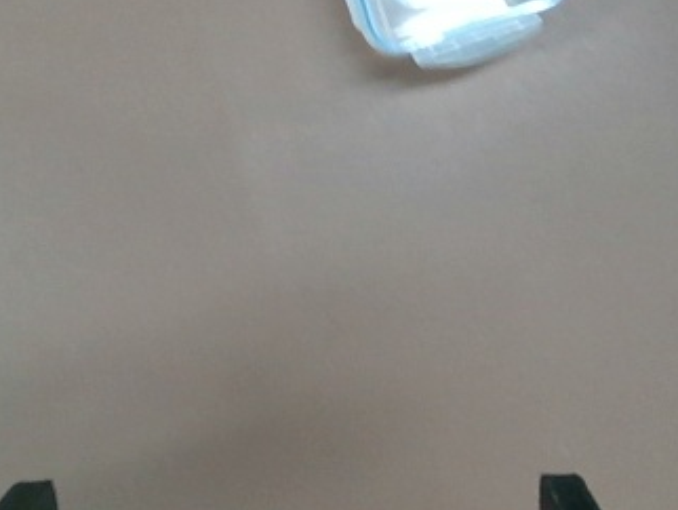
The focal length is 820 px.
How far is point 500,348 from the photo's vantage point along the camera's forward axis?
579 mm

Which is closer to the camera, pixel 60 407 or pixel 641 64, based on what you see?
pixel 641 64

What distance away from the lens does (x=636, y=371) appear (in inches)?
22.70

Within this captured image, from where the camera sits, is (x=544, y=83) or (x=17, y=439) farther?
(x=17, y=439)

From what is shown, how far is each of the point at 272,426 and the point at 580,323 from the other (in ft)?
0.753

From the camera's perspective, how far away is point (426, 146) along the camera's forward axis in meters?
0.569

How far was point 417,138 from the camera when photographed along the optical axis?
56.9 centimetres

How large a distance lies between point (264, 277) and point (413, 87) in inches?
6.71

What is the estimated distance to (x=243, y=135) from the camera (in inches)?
22.61

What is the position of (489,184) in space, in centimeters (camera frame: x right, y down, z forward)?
(10.6, -5.0, 57.0)

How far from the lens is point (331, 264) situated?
22.83 inches

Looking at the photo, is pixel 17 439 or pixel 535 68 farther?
pixel 17 439

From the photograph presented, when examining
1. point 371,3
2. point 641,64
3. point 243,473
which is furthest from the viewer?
point 243,473

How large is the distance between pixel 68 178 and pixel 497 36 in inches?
12.41

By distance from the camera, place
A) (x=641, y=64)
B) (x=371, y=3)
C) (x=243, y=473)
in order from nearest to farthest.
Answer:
(x=371, y=3) < (x=641, y=64) < (x=243, y=473)

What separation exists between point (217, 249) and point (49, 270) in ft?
0.403

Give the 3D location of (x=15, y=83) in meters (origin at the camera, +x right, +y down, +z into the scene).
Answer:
(-0.231, -0.123, 0.578)

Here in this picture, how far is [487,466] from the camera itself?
0.586 meters

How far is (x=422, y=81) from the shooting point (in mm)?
565

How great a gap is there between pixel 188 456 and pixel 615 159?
370 mm

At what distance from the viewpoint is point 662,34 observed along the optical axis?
0.555 m

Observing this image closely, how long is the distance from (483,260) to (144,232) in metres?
0.241

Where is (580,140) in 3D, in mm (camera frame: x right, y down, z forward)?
(169, -81, 564)
